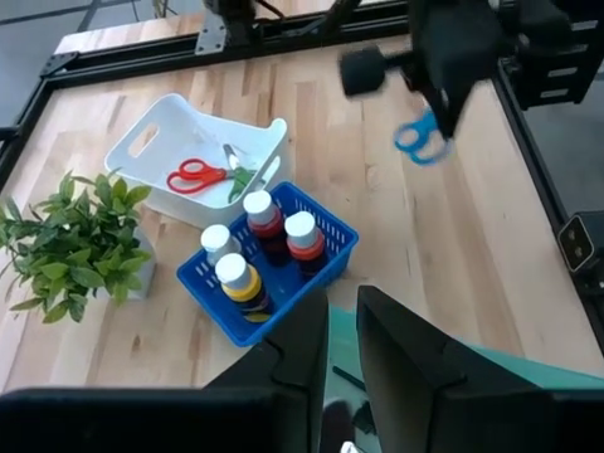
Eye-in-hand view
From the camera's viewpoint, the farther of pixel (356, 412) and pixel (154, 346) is pixel (154, 346).
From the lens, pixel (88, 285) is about 35.2 centimetres away.
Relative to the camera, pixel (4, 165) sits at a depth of 62.6 centimetres.
